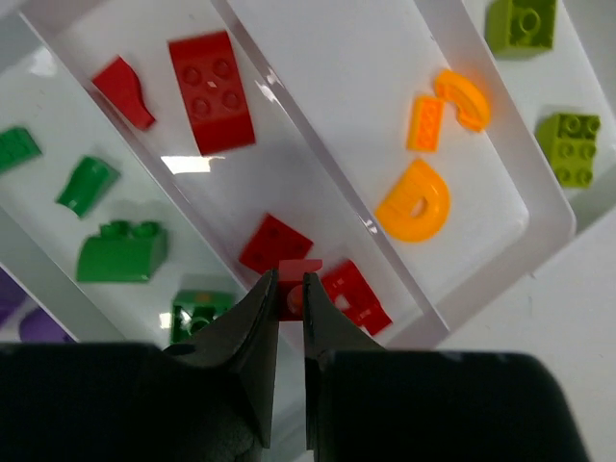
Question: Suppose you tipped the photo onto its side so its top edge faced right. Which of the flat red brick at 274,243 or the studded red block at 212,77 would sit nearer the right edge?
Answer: The studded red block

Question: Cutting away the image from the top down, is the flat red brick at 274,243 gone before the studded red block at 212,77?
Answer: No

